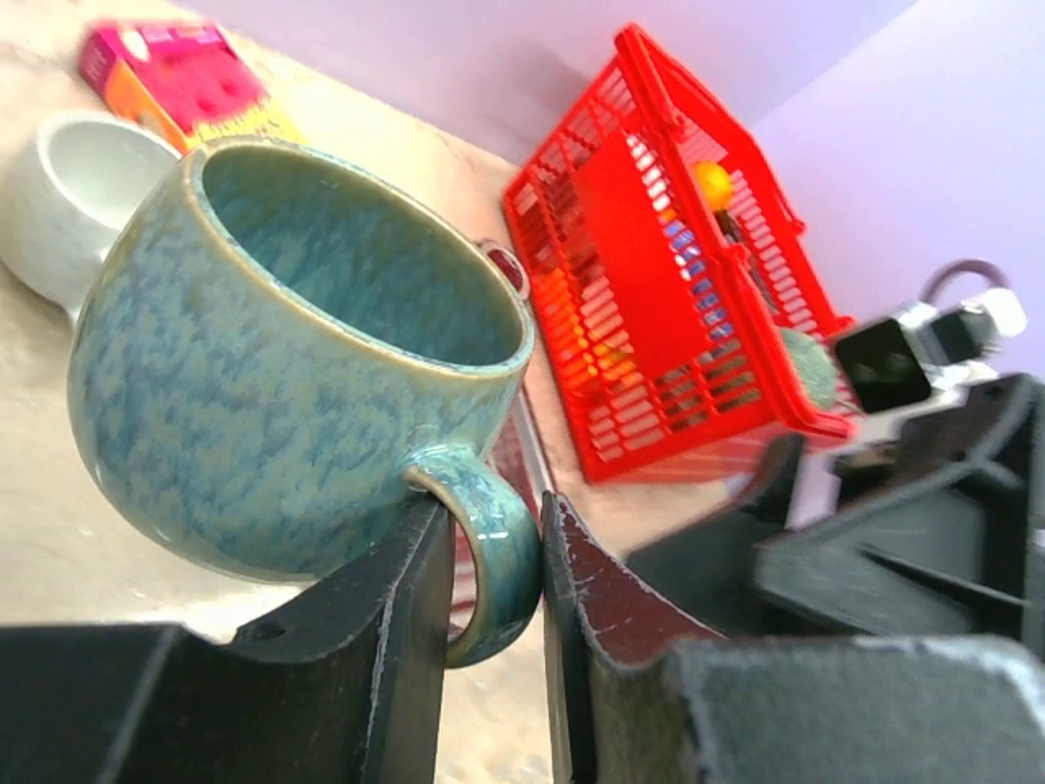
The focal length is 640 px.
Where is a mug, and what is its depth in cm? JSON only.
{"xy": [299, 360], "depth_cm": 11.6}
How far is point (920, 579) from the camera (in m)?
0.18
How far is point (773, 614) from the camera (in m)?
0.26
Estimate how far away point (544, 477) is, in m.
0.60
